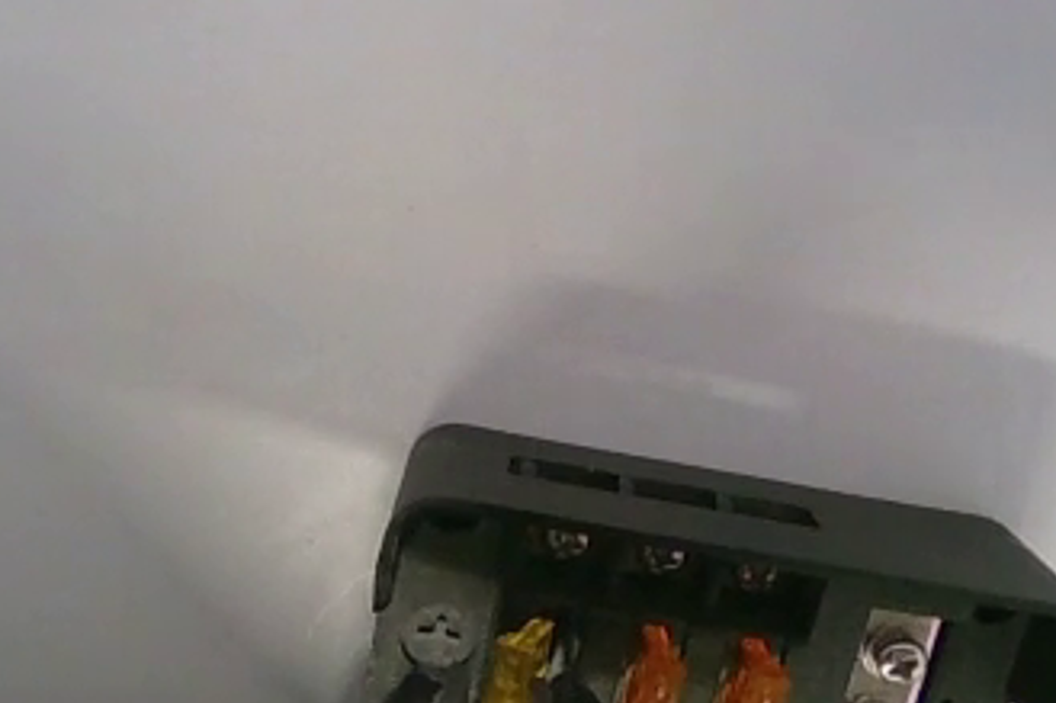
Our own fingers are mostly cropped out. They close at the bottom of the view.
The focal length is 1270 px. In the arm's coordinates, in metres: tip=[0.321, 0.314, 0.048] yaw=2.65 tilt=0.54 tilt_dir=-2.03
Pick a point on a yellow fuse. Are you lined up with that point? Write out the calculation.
Yellow fuse: pixel (518, 650)
Spot straight below the gripper: (473, 659)
Gap right in the image ≈ 0.006 m
Gap up in the image ≈ 0.002 m
Image right, in the arm's axes = (cos(yaw), sin(yaw)) = (cos(2.65), sin(2.65)) = (-0.882, 0.472)
Image up, in the arm's axes = (-sin(yaw), cos(yaw)) = (-0.472, -0.882)
Move = gap right × image right + gap up × image up = 0.006 × (-0.882, 0.472) + 0.002 × (-0.472, -0.882) = (-0.006, 0.001) m
Target = tip + move = (0.321, 0.314) + (-0.006, 0.001) = (0.315, 0.315) m
Distance to move = √((-0.006)² + 0.001²) = 0.006 m
Lined up (within 0.02 m)? 0.006 < 0.02, so yes
